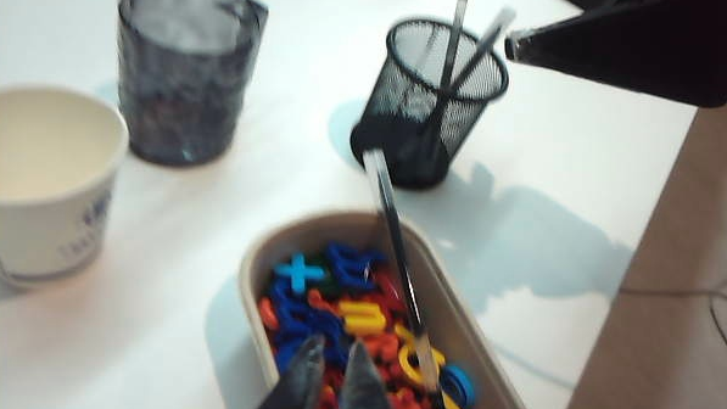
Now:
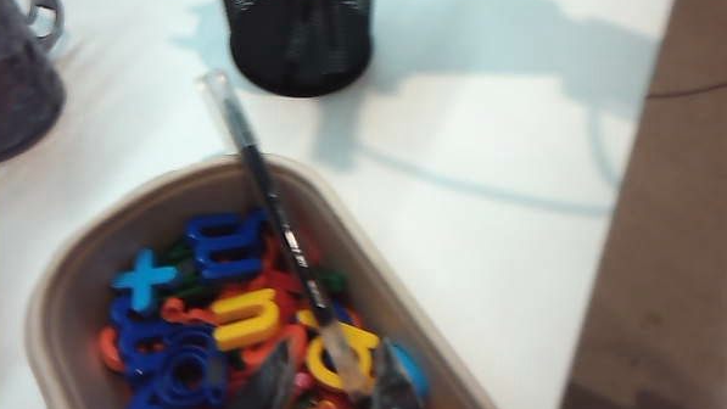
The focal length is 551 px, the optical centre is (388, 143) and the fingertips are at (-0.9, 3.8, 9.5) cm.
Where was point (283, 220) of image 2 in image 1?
[404, 259]
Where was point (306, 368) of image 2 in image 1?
[398, 362]
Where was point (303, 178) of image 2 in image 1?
[419, 238]
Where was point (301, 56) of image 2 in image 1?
[406, 158]
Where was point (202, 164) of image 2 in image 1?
[356, 209]
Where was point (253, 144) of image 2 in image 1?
[393, 205]
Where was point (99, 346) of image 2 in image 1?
[261, 308]
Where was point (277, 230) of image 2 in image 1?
[398, 264]
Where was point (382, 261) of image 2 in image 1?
[466, 306]
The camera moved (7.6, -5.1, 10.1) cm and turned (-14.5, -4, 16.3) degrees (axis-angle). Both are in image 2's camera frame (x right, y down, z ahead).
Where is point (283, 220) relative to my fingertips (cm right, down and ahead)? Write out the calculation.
In image 1: (404, 259)
Lens distortion: small
Without the rotation = (404, 259) rotated by (14.5, 4, -16.3) degrees = (454, 105)
Parallax in x = 454 - 283 = 171 px
Pixels from centre = 454 - 388 = 66 px
Depth = (focal length · move right - pixels from centre · move ahead) / parallax = (551 · 7.6 - 66 · 10.1) / 171 = (4187.6 - 666.6) / 171 = 3521 / 171 = 20.6 cm
Right of the camera = (x - centre x) · depth / focal length = (283 - 388) · 20.6 / 551 = -3.9 cm
Down from the camera = (y - centre y) · depth / focal length = (220 - 143) · 20.6 / 551 = 2.9 cm
From the fingertips = (right, down, depth) - fingertips = (-3.9, 2.9, 20.6) - (-0.9, 3.8, 9.5) = (-3.0, -0.9, 11.1) cm
Between the fingers? no
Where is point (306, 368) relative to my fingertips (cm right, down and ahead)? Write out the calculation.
In image 1: (398, 362)
Lens distortion: small
Without the rotation = (398, 362) rotated by (14.5, 4, -16.3) degrees = (473, 199)
Parallax in y = 199 - 368 = -169 px
Pixels from centre = 199 - 143 = 56 px
Depth = (focal length · move down - pixels from centre · move ahead) / parallax = (551 · (-5.1) - 56 · 10.1) / (-169) = (-2810.1 - 565.6) / (-169) = -3375.7 / (-169) = 20.0 cm
Right of the camera = (x - centre x) · depth / focal length = (306 - 388) · 20.0 / 551 = -3.0 cm
Down from the camera = (y - centre y) · depth / focal length = (368 - 143) · 20.0 / 551 = 8.2 cm
From the fingertips = (right, down, depth) - fingertips = (-3.0, 8.2, 20.0) - (-0.9, 3.8, 9.5) = (-2.1, 4.4, 10.5) cm
Between the fingers? no
